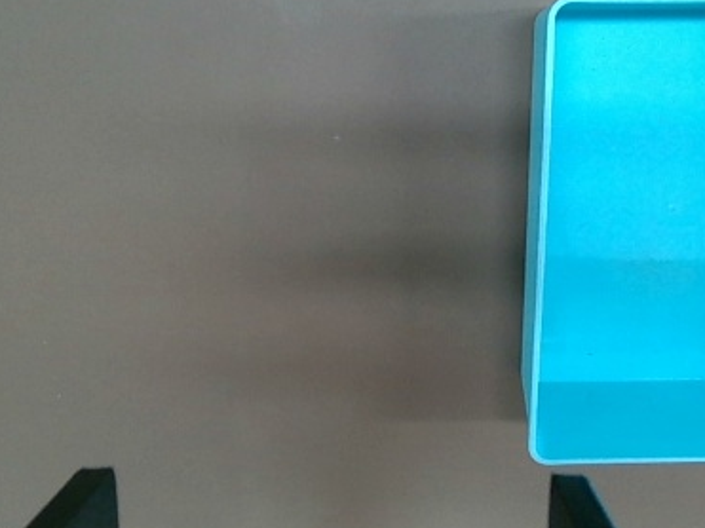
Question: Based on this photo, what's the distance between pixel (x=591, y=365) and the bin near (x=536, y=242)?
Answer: 177 millimetres

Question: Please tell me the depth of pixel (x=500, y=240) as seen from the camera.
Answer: 572 millimetres

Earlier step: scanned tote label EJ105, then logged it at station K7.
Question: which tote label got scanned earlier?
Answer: EJ105

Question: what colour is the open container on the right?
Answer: It's bright blue.

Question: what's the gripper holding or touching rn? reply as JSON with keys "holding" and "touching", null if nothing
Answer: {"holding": null, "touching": null}

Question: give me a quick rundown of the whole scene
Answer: The view looks down on a plain grey-brown surface with soft shadows across it. An open container with nothing visible inside is cut off by the right edge of the frame. Two dark gripper fingertips poke in along the bottom.

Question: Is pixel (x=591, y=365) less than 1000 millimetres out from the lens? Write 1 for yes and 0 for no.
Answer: 1

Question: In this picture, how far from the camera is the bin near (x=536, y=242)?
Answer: 480 millimetres

